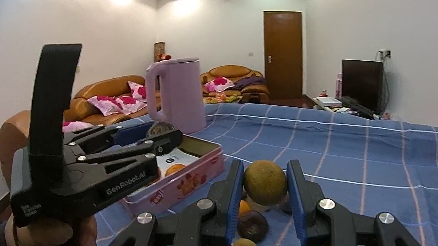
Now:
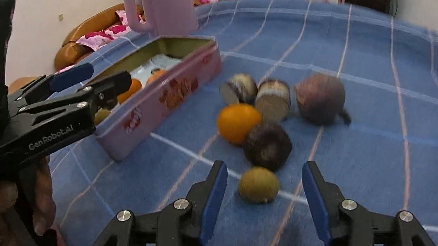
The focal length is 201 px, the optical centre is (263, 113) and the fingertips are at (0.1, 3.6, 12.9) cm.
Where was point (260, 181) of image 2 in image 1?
[246, 245]
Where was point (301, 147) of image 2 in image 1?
[276, 228]
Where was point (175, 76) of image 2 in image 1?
[190, 171]
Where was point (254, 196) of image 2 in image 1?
out of view
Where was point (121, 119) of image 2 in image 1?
[149, 195]
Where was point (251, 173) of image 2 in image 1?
[240, 240]
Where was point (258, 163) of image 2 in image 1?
[245, 236]
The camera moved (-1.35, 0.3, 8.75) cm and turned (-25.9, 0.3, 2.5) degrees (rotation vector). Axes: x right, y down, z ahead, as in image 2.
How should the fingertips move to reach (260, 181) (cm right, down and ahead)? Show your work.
Match in image 1: (246, 245)
Lens distortion: too large to triangulate
Depth by eye ≈ 12.5 cm
Right of the camera ≈ -0.2 cm
Down from the camera ≈ 4.4 cm
From the fingertips = (right, down, depth) − fingertips = (-0.2, 4.4, 12.5) − (0.1, 3.6, 12.9) = (-0.3, 0.8, -0.4) cm
Between the fingers? yes
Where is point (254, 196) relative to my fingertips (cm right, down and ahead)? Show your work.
Match in image 1: out of view, so can't triangulate
Depth by eye ≈ 12.5 cm
Right of the camera ≈ -0.6 cm
Down from the camera ≈ 5.5 cm
From the fingertips = (right, down, depth) − fingertips = (-0.6, 5.5, 12.5) − (0.1, 3.6, 12.9) = (-0.7, 1.9, -0.4) cm
Between the fingers? maybe
